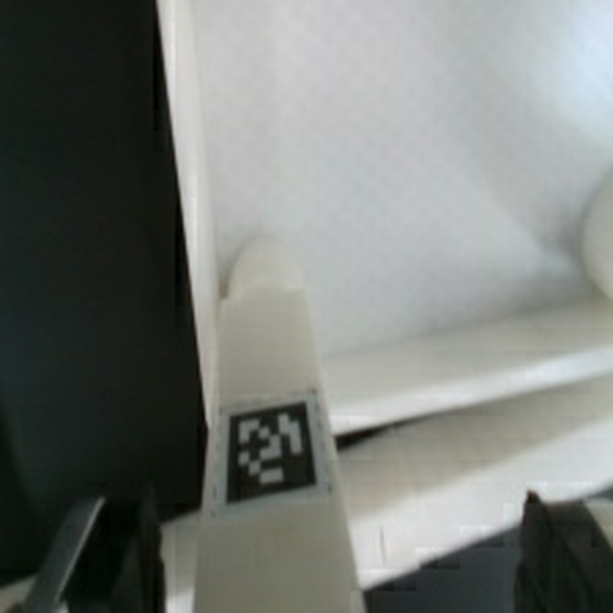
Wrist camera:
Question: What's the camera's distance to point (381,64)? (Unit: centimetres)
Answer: 17.4 cm

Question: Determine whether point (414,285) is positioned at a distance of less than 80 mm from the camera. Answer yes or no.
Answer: No

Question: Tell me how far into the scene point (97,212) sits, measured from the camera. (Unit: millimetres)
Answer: 175 mm

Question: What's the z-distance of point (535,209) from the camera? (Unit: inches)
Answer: 7.9 in

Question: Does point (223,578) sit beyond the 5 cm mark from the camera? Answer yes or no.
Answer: Yes

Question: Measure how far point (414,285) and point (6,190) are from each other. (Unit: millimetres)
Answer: 171 mm

